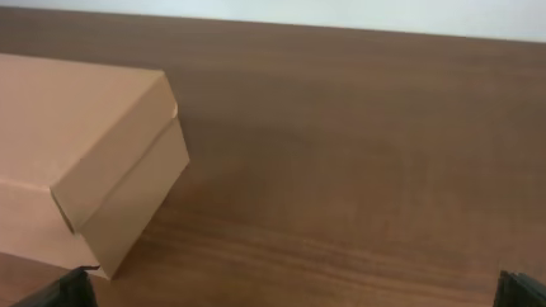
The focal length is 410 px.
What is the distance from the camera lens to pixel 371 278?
297 mm

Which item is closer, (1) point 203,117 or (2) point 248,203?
(2) point 248,203

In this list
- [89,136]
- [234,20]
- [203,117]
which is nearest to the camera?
[89,136]

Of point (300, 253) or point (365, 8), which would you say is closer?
point (300, 253)

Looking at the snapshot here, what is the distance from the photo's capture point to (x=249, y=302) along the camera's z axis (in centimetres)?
29.1

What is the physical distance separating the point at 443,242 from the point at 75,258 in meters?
0.274

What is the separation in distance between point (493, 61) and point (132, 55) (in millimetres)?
486

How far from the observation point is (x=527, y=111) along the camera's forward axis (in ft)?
1.407

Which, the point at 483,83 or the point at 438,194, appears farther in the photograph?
the point at 483,83

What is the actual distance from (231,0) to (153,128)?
375 mm

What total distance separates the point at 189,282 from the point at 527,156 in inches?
12.78

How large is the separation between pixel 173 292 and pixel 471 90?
0.386 meters

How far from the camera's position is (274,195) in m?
0.365

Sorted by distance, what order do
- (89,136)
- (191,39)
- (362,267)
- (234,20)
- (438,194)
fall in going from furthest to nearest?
(234,20) → (191,39) → (438,194) → (362,267) → (89,136)

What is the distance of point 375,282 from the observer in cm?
29.4

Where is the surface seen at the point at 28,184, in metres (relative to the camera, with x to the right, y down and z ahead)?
(-0.143, 0.018, 0.250)

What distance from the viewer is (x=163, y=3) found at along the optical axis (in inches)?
26.50

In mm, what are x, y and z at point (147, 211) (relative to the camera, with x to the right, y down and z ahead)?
(-102, 47, 348)

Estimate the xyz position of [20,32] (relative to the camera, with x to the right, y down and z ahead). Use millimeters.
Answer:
(-398, -193, 670)

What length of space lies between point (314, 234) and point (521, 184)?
0.630 ft

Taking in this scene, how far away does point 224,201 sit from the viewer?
36.6 cm

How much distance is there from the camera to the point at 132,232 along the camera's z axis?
333 millimetres

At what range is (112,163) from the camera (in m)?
0.292
